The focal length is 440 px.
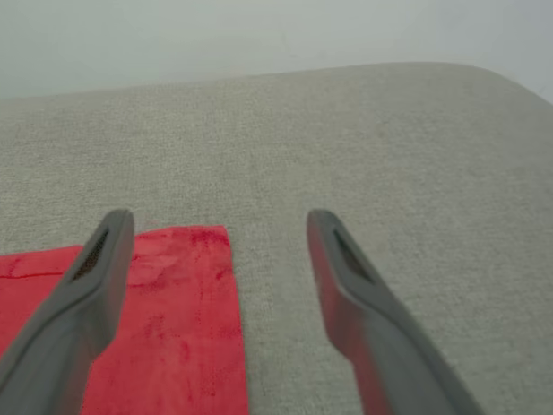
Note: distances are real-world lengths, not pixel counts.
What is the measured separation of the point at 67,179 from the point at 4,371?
22.4 cm

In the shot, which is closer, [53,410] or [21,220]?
[53,410]

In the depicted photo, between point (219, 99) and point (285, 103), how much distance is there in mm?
54

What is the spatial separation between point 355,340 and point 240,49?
20.44 inches

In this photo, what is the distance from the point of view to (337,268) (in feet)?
0.29

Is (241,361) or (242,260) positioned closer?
(241,361)

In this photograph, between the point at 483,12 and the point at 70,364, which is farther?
the point at 483,12

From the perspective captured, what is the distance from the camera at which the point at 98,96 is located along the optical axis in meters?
0.37

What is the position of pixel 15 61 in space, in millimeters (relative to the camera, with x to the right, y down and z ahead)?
(-327, -185, 506)

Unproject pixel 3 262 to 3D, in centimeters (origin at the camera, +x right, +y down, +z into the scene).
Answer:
(-13.6, 2.8, 20.2)

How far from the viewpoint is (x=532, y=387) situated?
0.18 metres

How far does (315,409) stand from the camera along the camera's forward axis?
0.17 meters

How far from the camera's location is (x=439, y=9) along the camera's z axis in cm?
55.7

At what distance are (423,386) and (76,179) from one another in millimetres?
246

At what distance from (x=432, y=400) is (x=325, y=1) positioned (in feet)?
1.76

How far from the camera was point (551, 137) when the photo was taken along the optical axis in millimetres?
324

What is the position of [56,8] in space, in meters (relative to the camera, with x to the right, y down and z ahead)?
(-0.257, -0.235, 0.478)

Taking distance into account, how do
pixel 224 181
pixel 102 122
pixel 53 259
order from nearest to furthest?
pixel 53 259 < pixel 224 181 < pixel 102 122

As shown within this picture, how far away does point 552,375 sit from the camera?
0.19 meters

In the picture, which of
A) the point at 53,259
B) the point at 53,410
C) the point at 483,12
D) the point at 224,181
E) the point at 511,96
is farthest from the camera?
the point at 483,12

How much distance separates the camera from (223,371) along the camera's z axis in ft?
0.57

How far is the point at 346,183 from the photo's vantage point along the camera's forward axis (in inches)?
10.51

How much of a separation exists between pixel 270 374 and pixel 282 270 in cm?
5.3
